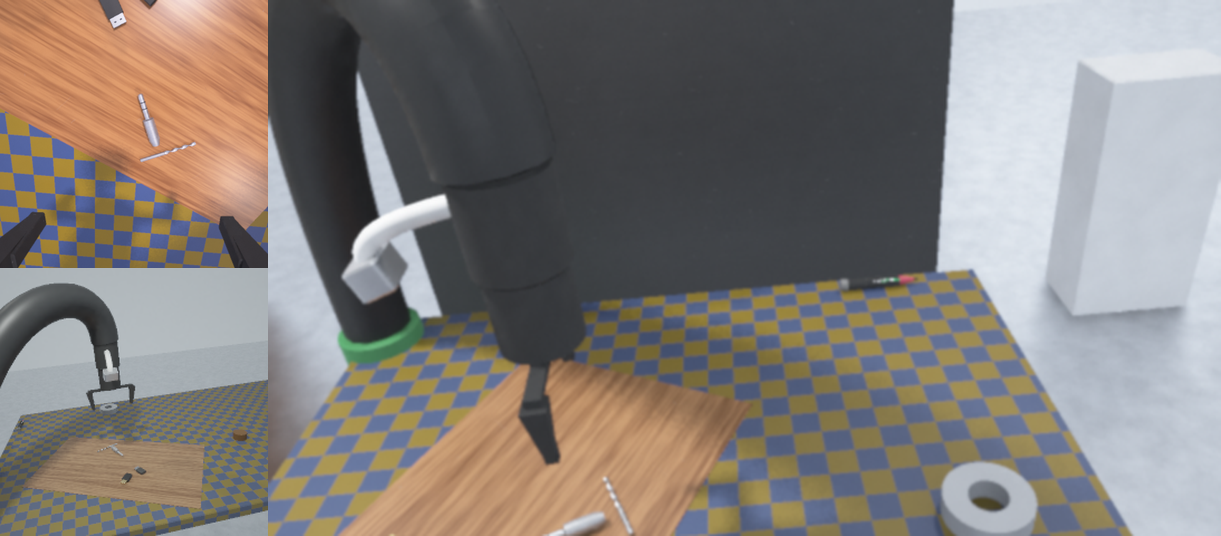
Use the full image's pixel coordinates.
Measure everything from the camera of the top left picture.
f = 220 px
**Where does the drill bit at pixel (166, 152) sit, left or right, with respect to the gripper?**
Right.

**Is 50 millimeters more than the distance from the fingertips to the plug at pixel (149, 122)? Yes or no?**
No.

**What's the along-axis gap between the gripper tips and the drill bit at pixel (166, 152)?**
137 millimeters.

